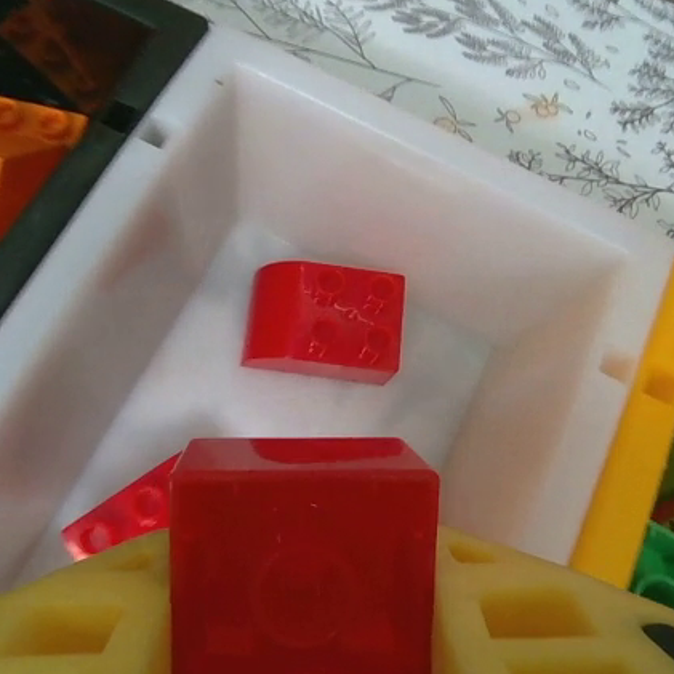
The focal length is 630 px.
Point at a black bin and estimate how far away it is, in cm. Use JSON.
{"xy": [172, 34], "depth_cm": 14.8}
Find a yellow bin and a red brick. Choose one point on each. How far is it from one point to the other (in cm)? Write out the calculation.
Yellow bin: at (669, 418), depth: about 12.6 cm
Red brick: at (304, 530), depth: about 6.7 cm
Offset in the image plane: about 7.6 cm
Depth offset = 12.6 - 6.7 = 5.9 cm
Total distance = sqrt(offset in the image plane^2 + depth offset^2) = sqrt(7.6^2 + 5.9^2) = 9.6 cm
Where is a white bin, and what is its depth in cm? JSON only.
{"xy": [543, 280], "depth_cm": 16.1}
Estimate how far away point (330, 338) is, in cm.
18.8
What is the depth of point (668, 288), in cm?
13.7
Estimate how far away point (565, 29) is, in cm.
25.7
